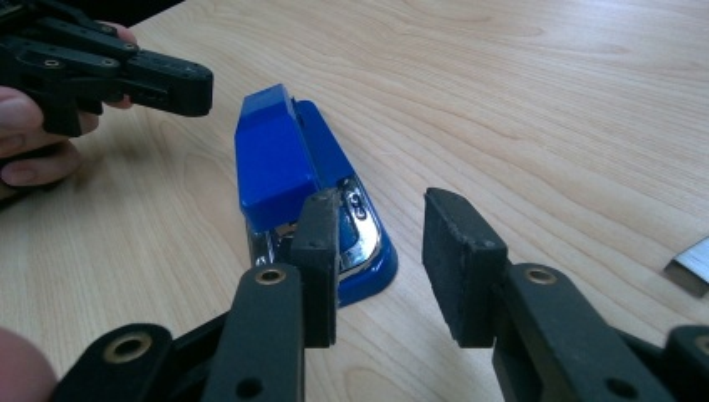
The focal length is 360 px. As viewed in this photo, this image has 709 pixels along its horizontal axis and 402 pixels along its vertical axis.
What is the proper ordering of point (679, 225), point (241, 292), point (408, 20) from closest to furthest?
point (241, 292) < point (679, 225) < point (408, 20)

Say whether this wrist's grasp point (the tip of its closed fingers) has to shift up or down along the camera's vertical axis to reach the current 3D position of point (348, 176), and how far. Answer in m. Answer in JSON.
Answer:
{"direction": "up", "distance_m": 0.020}

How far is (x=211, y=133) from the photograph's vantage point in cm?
24.4

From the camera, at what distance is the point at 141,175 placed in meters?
0.23

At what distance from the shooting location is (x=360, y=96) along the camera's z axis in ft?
0.76

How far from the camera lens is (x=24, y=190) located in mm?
244

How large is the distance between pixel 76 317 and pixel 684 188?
10.50 inches

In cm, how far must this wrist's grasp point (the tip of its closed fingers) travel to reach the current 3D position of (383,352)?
4.7

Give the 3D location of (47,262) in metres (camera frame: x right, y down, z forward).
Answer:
(-0.169, 0.033, 0.199)

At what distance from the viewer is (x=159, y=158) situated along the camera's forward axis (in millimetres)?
240

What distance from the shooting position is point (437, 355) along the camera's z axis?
0.400ft

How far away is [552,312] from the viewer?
0.06 metres

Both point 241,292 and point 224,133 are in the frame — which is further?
point 224,133

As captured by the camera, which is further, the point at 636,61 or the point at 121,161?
the point at 121,161

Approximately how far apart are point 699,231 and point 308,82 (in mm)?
224

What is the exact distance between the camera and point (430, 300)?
13.5 cm

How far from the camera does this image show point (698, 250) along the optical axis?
11.7 centimetres

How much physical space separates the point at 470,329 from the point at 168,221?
0.573 ft

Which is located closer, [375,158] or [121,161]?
[375,158]

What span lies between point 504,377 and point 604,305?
74mm

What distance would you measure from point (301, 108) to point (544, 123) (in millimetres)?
132

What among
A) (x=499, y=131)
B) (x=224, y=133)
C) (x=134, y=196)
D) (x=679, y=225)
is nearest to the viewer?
(x=679, y=225)

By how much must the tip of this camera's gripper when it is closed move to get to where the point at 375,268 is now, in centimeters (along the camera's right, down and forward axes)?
(0.0, 1.7, 2.5)

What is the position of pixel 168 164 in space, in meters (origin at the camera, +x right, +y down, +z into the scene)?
(-0.119, -0.024, 0.233)

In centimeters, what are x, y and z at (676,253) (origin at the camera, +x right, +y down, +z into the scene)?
(11.2, 1.8, 12.5)

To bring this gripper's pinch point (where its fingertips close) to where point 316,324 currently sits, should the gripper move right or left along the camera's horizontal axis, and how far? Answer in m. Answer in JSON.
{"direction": "left", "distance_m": 0.017}

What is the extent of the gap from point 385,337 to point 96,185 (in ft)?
0.72
